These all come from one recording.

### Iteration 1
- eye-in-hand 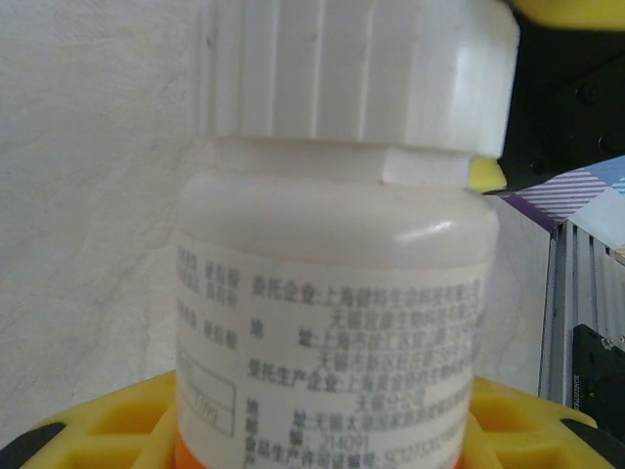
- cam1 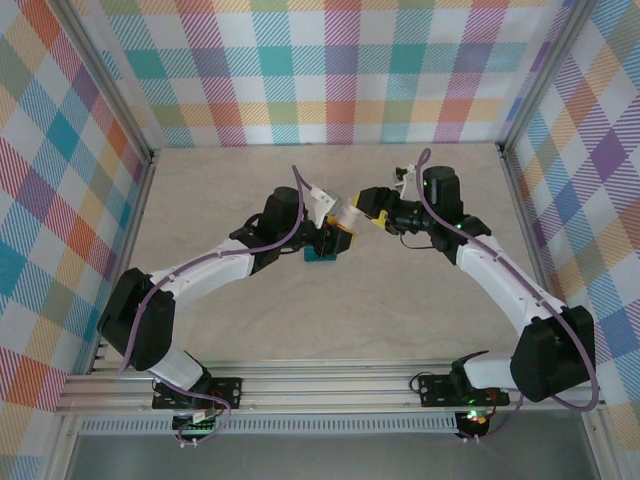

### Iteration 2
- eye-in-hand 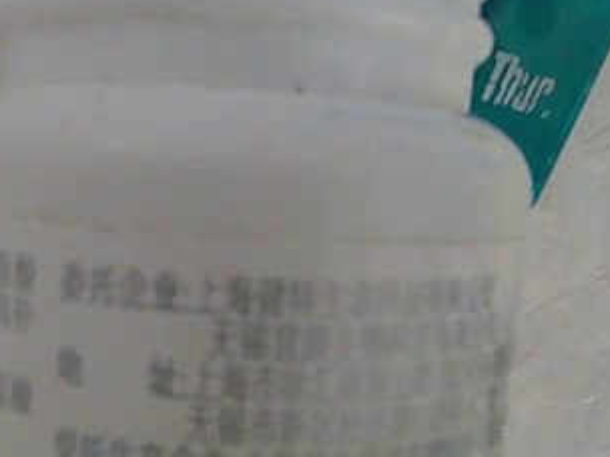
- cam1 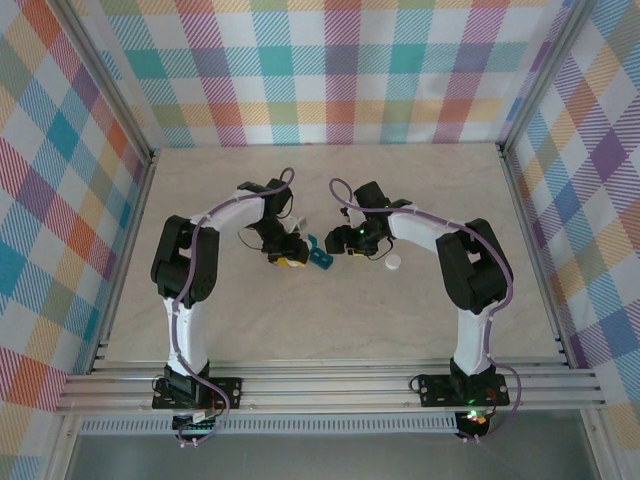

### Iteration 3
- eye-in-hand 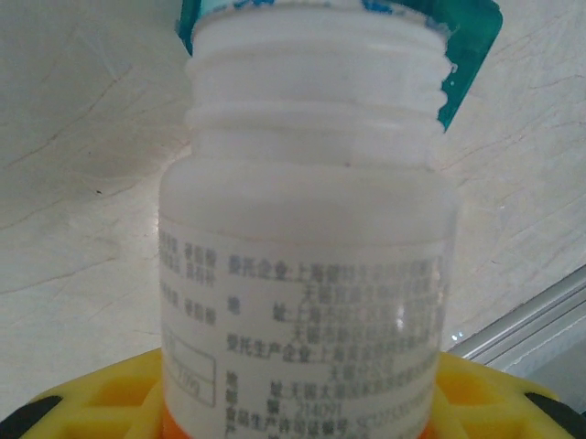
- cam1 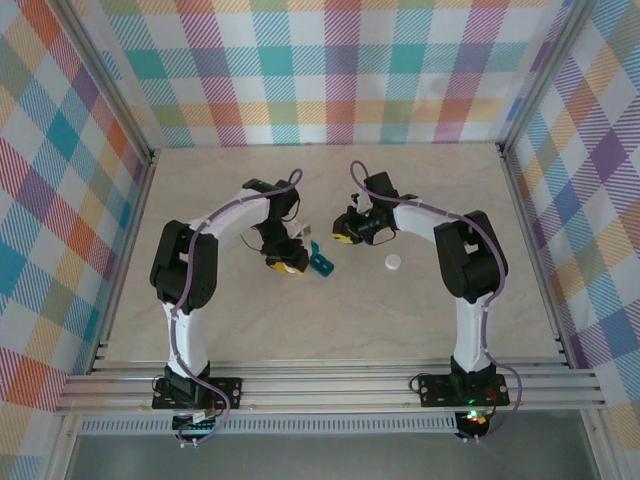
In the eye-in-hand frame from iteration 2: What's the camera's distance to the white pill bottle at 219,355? 5.0 cm
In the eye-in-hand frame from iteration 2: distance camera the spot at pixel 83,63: 5.4 cm
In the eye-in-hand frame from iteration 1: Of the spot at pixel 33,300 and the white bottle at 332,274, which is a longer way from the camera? The spot at pixel 33,300
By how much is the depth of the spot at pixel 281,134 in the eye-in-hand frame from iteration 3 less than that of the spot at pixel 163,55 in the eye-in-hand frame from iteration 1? 41.9 cm
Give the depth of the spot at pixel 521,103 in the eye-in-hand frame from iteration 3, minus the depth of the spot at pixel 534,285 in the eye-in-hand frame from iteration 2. -3.3 cm
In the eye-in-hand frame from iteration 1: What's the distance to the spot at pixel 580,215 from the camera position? 59.2 cm
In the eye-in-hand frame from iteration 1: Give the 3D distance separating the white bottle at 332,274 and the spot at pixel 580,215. 69.2 cm
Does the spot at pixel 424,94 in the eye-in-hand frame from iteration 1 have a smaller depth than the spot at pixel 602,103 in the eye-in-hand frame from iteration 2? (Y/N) Y
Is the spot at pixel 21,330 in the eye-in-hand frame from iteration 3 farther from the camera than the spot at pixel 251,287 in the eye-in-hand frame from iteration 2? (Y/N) Y
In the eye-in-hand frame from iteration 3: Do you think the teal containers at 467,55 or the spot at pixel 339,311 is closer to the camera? The spot at pixel 339,311
